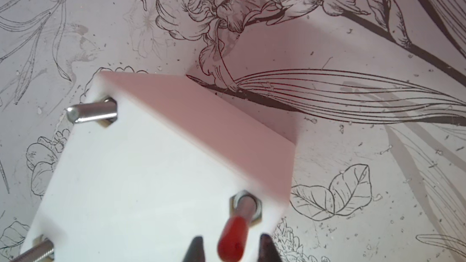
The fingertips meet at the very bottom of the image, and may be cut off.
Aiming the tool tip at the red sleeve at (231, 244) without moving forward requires 0.000 m right and 0.004 m up.
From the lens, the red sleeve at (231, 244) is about 0.094 m away.
